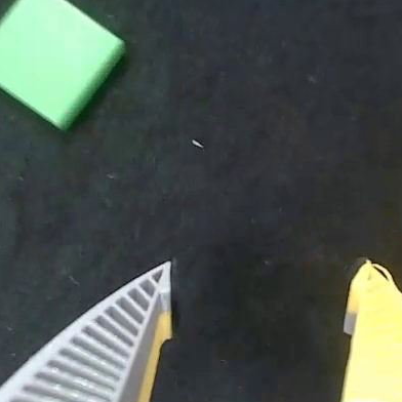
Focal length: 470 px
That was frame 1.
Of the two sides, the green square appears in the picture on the left.
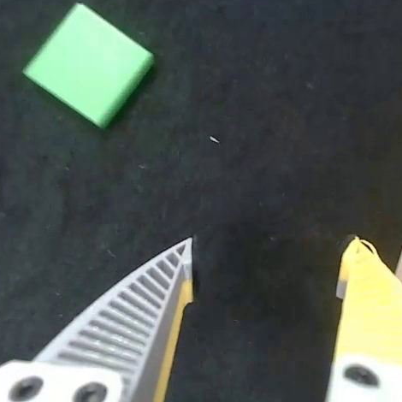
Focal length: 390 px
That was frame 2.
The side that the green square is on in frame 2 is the left.
